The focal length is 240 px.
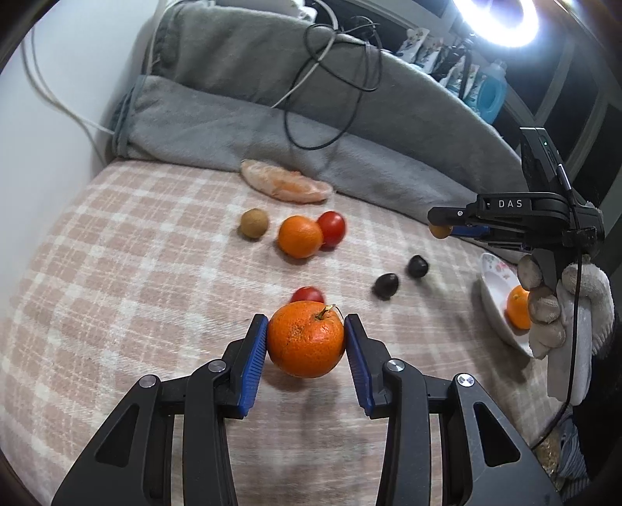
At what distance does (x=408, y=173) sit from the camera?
29.6cm

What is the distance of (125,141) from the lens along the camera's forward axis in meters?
0.189

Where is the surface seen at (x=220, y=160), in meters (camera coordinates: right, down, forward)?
(-0.096, -0.110, 0.241)

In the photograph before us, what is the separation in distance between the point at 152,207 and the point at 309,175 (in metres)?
0.179

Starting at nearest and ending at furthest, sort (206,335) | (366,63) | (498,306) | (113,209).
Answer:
(206,335), (113,209), (366,63), (498,306)

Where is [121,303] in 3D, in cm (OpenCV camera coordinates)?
(-12.0, 2.9, 11.9)

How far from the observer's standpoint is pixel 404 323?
0.193 metres

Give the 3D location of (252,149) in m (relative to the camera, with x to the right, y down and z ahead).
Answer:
(-0.062, -0.124, 0.248)

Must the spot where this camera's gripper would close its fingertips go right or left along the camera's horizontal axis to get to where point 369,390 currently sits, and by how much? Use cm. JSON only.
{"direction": "right", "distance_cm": 2.1}

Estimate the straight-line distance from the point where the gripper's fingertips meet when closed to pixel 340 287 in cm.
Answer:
7.4

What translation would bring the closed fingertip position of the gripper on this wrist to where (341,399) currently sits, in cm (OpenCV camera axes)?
(2.2, 5.3, 0.0)

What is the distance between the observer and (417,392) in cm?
6.1

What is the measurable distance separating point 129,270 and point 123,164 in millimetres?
160

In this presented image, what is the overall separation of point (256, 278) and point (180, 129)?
0.649ft

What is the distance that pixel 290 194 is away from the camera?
241mm

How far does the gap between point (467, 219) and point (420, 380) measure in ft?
0.558

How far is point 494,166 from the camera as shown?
1.020 feet

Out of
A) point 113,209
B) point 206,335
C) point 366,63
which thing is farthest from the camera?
point 366,63

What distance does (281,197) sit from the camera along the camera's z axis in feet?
0.801

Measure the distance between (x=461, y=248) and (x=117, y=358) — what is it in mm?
446

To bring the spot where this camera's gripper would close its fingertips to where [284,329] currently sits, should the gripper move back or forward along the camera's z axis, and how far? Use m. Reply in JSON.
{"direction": "back", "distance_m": 0.027}

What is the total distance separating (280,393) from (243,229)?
0.127 metres

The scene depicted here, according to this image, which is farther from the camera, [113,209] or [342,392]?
[113,209]

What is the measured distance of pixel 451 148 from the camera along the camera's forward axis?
29.8 centimetres

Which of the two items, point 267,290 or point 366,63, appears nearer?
point 267,290

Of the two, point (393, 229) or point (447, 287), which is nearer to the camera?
point (447, 287)

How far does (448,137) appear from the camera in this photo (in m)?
0.285
